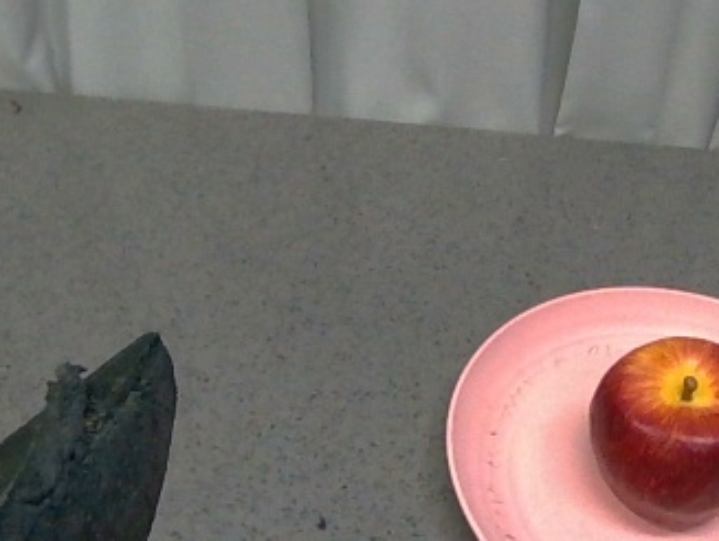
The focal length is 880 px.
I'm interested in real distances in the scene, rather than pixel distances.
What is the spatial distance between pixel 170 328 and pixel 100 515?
0.456m

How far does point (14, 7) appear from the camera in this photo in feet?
2.431

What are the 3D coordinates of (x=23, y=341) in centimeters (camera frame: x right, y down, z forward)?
(-19.2, 4.0, 52.9)

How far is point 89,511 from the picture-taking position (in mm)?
84

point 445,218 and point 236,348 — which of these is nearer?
point 236,348

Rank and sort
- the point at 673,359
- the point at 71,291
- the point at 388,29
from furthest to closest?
the point at 388,29
the point at 71,291
the point at 673,359

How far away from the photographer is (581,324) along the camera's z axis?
0.492 meters

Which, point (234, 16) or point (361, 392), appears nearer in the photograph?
point (361, 392)

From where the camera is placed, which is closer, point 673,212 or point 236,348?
point 236,348

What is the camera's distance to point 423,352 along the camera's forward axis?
20.00 inches

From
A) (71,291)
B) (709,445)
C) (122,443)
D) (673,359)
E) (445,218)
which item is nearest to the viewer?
(122,443)

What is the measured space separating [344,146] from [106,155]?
0.182 metres

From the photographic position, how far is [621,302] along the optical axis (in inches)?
19.57

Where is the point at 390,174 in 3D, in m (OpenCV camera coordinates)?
(0.024, -0.073, 0.663)

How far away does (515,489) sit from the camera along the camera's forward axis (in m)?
0.419

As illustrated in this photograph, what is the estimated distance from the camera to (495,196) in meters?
0.638

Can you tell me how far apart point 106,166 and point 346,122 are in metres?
0.192

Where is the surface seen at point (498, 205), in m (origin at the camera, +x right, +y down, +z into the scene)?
(0.101, -0.047, 0.628)

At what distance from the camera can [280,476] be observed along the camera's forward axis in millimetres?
443

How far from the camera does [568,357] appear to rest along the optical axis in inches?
19.00

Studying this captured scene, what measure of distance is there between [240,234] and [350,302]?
10.6 centimetres

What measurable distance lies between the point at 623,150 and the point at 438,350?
284 mm

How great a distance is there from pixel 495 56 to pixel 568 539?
401mm
